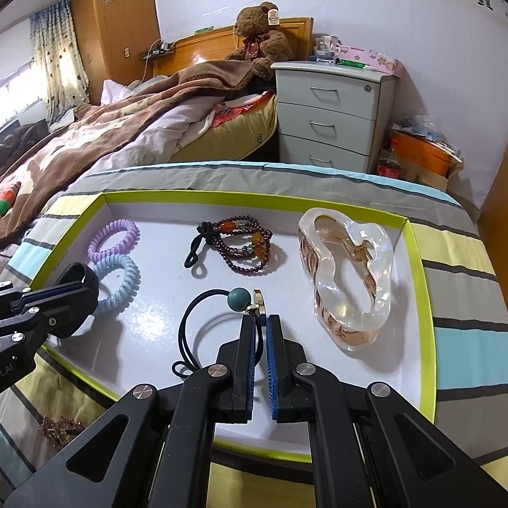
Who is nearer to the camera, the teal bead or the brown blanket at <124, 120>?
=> the teal bead
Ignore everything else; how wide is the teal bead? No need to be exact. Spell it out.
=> thirteen millimetres
